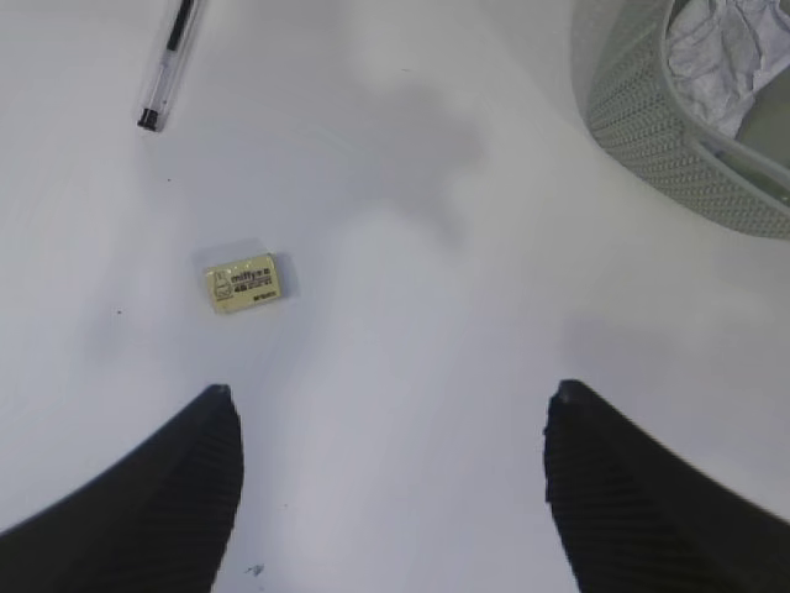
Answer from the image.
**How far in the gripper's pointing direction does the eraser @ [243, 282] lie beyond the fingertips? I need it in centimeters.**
About 15.9 centimeters along the axis.

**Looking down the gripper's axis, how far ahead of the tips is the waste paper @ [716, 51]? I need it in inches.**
Around 8.2 inches forward.

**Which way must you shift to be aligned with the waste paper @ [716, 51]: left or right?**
Looks like right.

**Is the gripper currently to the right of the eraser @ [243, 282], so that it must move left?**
yes

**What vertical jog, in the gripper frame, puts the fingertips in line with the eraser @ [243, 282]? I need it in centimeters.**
It's 4.8 centimeters down in the gripper's frame.

